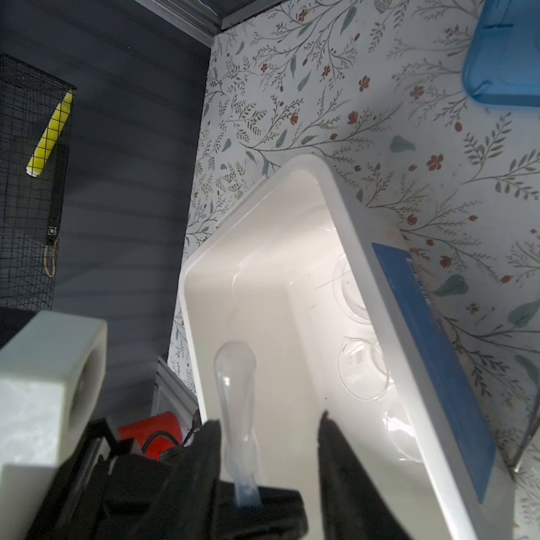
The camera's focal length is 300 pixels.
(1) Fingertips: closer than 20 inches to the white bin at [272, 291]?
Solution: Yep
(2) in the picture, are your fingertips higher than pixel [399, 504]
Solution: Yep.
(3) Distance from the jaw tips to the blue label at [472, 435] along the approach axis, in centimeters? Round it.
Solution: Close to 9 centimeters.
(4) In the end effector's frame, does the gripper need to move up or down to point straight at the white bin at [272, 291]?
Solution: In the gripper's own frame, the vertical direction toward the white bin at [272, 291] is down.
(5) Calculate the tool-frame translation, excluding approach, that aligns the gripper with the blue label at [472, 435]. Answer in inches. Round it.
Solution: You'd move 6 inches to the right and 5 inches down.
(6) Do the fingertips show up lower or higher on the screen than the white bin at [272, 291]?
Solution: The fingertips are lower in the image.
